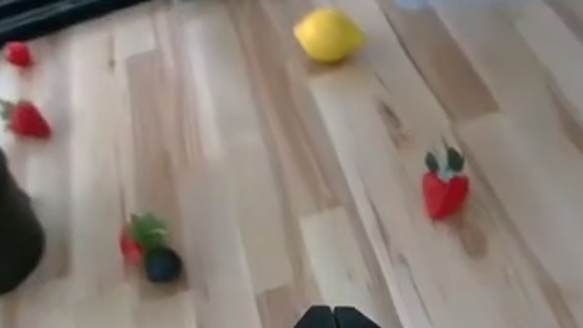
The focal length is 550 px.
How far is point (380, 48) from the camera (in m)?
0.479
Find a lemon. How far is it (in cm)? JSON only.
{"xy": [324, 36], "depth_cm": 45.4}
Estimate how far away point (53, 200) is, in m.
0.457
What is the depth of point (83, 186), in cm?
45.9
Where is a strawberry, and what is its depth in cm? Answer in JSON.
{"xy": [443, 190], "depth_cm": 36.0}
